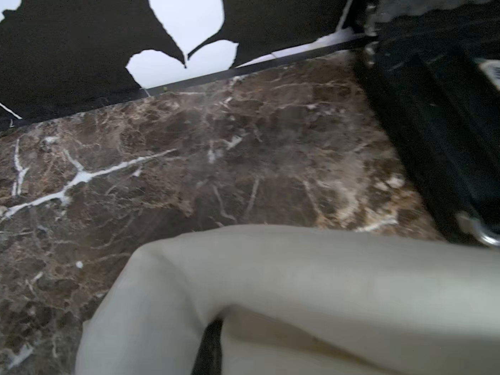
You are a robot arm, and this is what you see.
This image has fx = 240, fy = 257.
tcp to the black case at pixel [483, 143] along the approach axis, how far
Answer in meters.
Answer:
0.148
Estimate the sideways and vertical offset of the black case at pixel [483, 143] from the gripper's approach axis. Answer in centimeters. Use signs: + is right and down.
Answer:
(23.0, -3.5)
